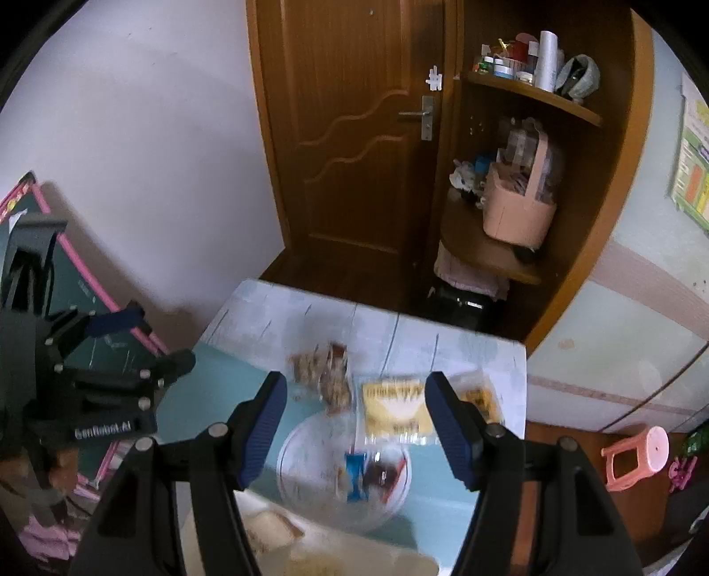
- I'd like the distance from the camera to the yellow packet at column 392, row 401.
- 39.4 centimeters.
- how far is pixel column 297, row 134 from pixel column 223, row 299 in real life
- 89.4 centimeters.
- Estimate the camera's range to pixel column 223, row 299.
- 126.0 centimeters.
